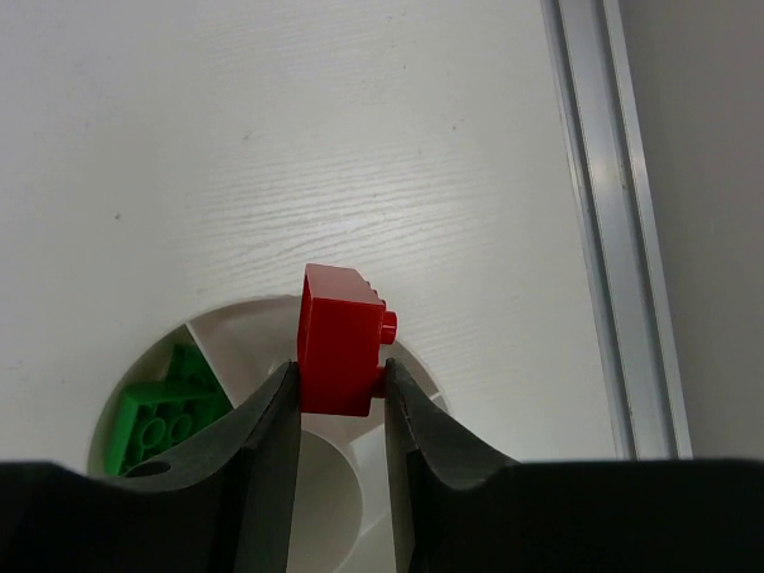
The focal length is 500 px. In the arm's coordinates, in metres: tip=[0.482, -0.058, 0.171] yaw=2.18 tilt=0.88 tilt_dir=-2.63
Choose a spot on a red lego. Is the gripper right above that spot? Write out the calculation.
Red lego: at (335, 332)
Spot straight below the gripper: (344, 371)
Error right in the image ~ -0.004 m
Error up in the image ~ 0.012 m
Image right, in the arm's axes = (cos(yaw), sin(yaw)) = (cos(2.18), sin(2.18)) = (-0.572, 0.820)
Image up, in the arm's axes = (-sin(yaw), cos(yaw)) = (-0.820, -0.572)
Move = error right * image right + error up * image up = -0.004 * (-0.572, 0.820) + 0.012 * (-0.820, -0.572) = (-0.008, -0.010) m
Target = tip + move = (0.482, -0.058) + (-0.008, -0.010) = (0.474, -0.068) m
Length of the move = sqrt((-0.008)**2 + (-0.010)**2) = 0.013 m
Lined up (within 0.02 m)? 0.013 < 0.02, so yes
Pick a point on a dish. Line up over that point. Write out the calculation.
Dish: at (227, 318)
Spot straight below the gripper: (344, 371)
Error right in the image ~ -0.042 m
Error up in the image ~ 0.016 m
Image right, in the arm's axes = (cos(yaw), sin(yaw)) = (cos(2.18), sin(2.18)) = (-0.572, 0.820)
Image up, in the arm's axes = (-sin(yaw), cos(yaw)) = (-0.820, -0.572)
Move = error right * image right + error up * image up = -0.042 * (-0.572, 0.820) + 0.016 * (-0.820, -0.572) = (0.011, -0.044) m
Target = tip + move = (0.482, -0.058) + (0.011, -0.044) = (0.493, -0.102) m
Length of the move = sqrt(0.011**2 + (-0.044)**2) = 0.045 m
Lined up to begin with (within 0.02 m)? 0.045 >= 0.02, so no
